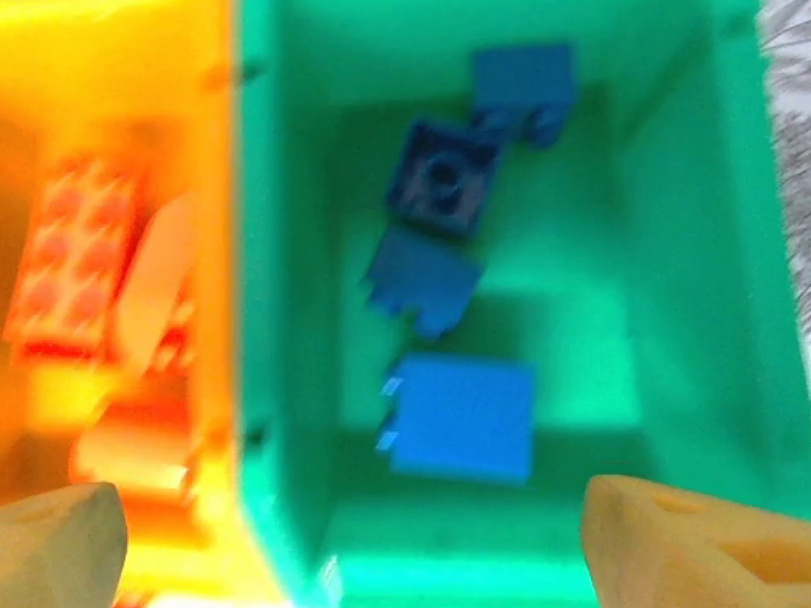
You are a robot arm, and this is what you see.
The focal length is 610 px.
Operator: If the image centre were the origin and the x-axis pointed left, would the green bin @ (683, 216)'s x value be negative or positive?
Robot: Negative.
Operator: Would pulling the green bin @ (683, 216) to the right bring it closer to the centre of the photo?
Robot: No.
